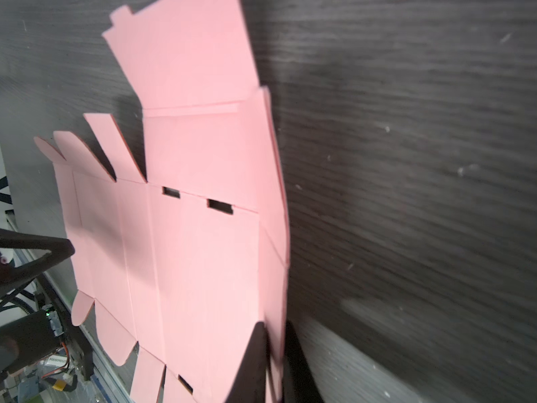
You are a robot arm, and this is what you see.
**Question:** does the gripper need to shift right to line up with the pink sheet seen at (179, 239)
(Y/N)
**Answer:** N.

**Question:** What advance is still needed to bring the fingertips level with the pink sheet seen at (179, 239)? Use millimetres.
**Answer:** About 47 millimetres.

